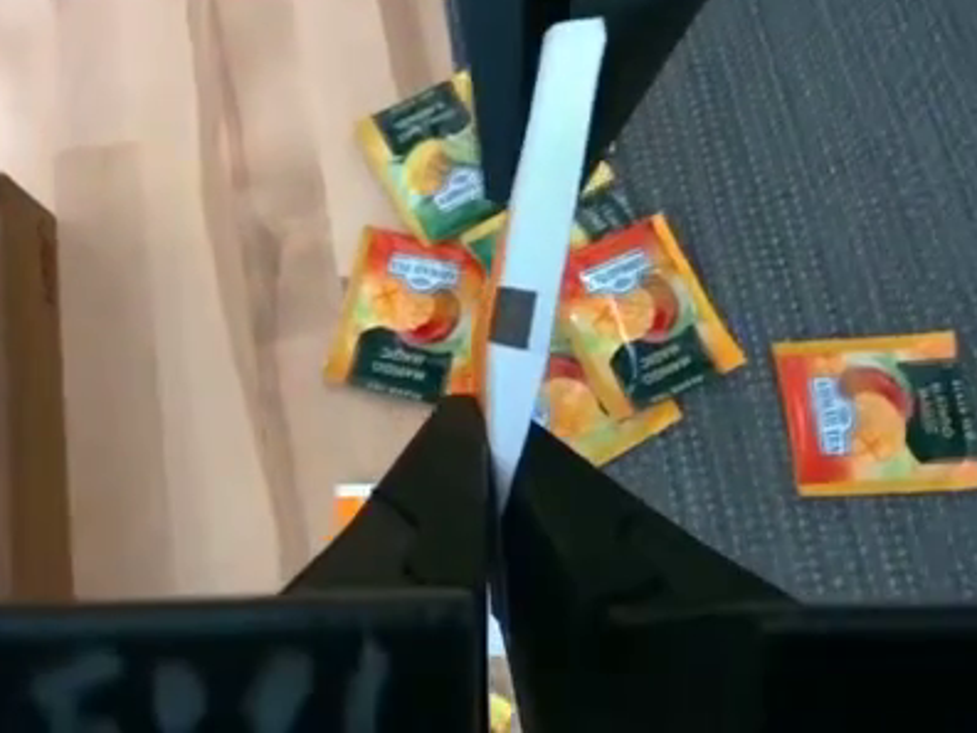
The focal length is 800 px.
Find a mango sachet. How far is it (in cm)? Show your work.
Position in the image: (869, 388)
Opposite edges: (787, 423), (969, 409)
Size in pixels = √((969 - 787)² + (423 - 409)²) = 183 px
Real size ≈ 7.6 cm
Depth = focal length · real size / size in pixels = 800 · 7.6 / 183 = 33.2 cm
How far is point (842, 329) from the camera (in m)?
0.35
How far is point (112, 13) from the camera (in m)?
0.42
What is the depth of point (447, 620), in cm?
3.6
